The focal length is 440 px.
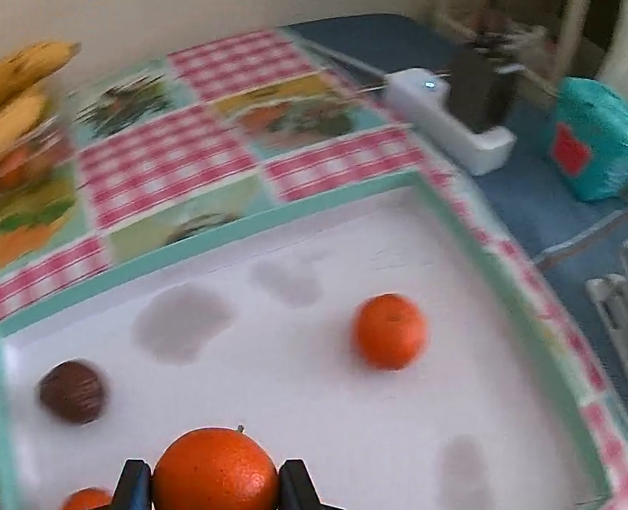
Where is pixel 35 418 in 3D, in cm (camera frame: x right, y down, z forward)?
(-15.9, 8.9, 20.2)

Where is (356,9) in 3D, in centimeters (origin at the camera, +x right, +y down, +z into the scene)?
(7.6, -33.4, 52.8)

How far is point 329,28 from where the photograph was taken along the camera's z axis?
1.634 feet

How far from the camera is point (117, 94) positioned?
1.331 ft

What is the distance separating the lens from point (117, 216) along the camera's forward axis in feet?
0.95

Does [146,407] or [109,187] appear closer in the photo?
[146,407]

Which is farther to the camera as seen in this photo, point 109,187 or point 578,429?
point 109,187

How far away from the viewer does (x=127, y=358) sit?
0.749ft

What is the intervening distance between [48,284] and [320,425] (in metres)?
0.20

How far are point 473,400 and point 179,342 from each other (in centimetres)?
17.0

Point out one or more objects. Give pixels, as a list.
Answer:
- blue table (591,225)

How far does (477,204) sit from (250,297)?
0.606 ft

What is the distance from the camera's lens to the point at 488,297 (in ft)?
0.84

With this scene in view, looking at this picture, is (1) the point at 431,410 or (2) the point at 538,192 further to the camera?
(2) the point at 538,192

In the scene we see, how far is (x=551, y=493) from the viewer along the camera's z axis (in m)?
0.20

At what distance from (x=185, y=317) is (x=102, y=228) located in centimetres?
9.8

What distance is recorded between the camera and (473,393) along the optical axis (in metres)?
0.23

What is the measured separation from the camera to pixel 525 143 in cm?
38.0
